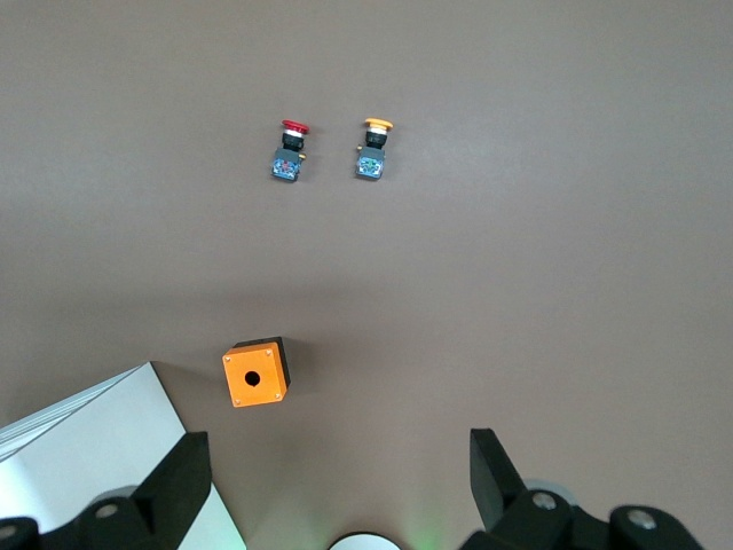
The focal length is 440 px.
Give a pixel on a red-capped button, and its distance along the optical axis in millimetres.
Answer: column 290, row 148, 612 mm
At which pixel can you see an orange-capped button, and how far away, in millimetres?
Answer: column 373, row 148, 601 mm
